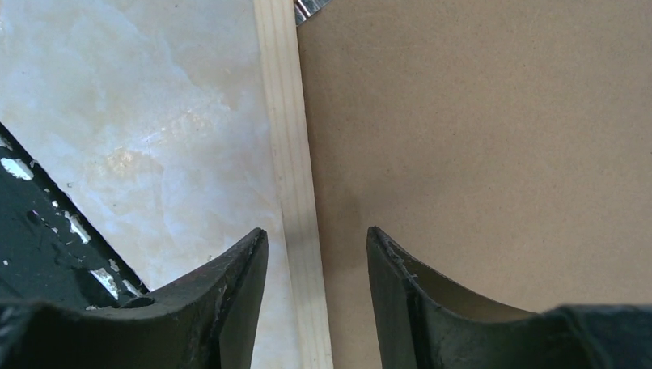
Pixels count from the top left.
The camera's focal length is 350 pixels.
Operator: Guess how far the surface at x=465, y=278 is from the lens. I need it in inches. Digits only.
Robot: 7.7
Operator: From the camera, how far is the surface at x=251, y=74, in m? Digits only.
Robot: 0.150
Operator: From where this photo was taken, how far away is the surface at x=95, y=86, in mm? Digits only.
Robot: 140
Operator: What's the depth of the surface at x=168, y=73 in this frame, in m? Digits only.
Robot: 0.144
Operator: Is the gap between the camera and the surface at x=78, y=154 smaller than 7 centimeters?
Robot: No
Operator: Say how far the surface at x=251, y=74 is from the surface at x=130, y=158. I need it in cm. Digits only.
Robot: 6.3
